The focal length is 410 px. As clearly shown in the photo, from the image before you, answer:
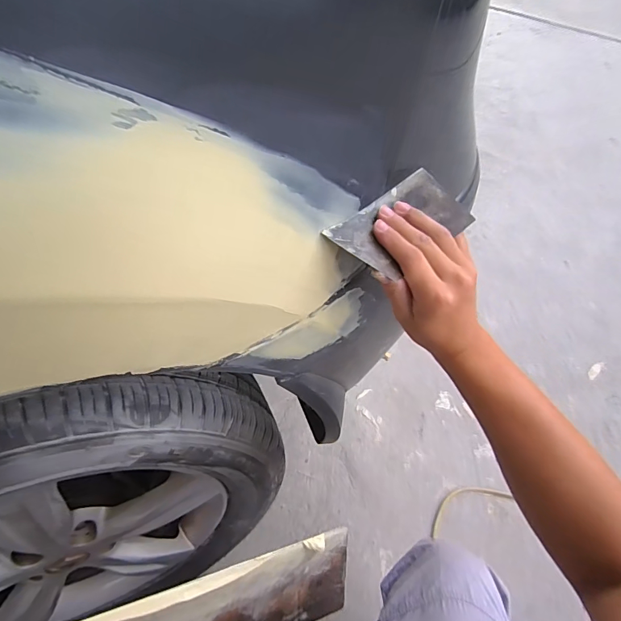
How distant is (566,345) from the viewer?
117.3cm

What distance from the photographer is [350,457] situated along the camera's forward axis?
0.988 m

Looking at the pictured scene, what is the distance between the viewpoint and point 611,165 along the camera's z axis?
181.2cm

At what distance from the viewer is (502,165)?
1.828m

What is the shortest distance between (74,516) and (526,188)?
1.870 metres

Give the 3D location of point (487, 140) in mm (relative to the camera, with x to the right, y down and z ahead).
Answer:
(829, -794, 1950)

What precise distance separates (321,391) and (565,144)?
2031 millimetres

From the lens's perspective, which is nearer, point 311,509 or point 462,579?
point 462,579

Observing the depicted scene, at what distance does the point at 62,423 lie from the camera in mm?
389

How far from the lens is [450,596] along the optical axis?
22.13 inches

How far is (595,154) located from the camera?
6.139ft

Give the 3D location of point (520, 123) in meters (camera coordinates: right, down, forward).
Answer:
(1.040, -0.927, 2.071)

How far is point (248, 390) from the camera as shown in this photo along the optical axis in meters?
0.594

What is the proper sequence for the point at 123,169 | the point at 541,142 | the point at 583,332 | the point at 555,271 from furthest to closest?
1. the point at 541,142
2. the point at 555,271
3. the point at 583,332
4. the point at 123,169

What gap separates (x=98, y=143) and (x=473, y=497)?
0.941 meters

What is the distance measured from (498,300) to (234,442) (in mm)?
1071

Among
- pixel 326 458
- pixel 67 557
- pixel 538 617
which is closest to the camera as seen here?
pixel 67 557

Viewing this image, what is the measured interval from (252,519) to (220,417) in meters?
0.312

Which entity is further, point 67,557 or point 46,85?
point 67,557

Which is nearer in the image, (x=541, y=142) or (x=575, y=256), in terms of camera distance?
(x=575, y=256)

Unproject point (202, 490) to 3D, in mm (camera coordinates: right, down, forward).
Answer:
(-165, 273, 617)

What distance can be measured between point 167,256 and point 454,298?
0.755 ft

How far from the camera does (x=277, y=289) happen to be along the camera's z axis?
1.144ft
